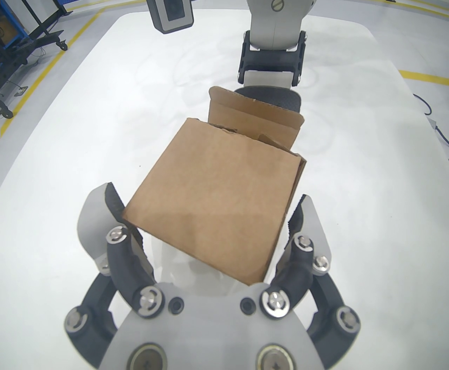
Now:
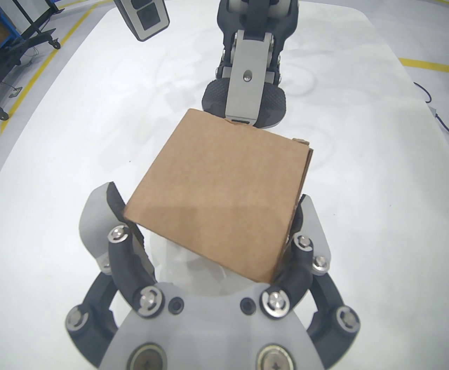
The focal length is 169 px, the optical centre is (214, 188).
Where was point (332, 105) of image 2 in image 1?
[335, 117]
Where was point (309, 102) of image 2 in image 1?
[313, 113]
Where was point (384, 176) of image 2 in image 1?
[384, 187]
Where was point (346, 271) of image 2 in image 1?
[346, 277]
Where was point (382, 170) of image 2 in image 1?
[382, 181]
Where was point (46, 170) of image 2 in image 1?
[55, 169]
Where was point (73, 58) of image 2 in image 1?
[84, 61]
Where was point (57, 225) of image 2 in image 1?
[65, 223]
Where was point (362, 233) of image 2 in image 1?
[362, 242]
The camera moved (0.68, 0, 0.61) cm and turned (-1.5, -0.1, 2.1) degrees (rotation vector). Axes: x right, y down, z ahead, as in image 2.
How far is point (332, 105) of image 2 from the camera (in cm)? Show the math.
Same point in image 1: (335, 117)
Lens distortion: too large to triangulate
Depth ≈ 21.4 cm
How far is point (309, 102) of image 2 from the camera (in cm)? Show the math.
Same point in image 1: (313, 113)
Lens distortion: small
With the camera's turn undone = (313, 113) rotated by (1.5, 0.1, -2.1) degrees = (312, 104)
Shift in x = 312 - 309 = 3 px, too small to triangulate
Depth ≈ 21.7 cm
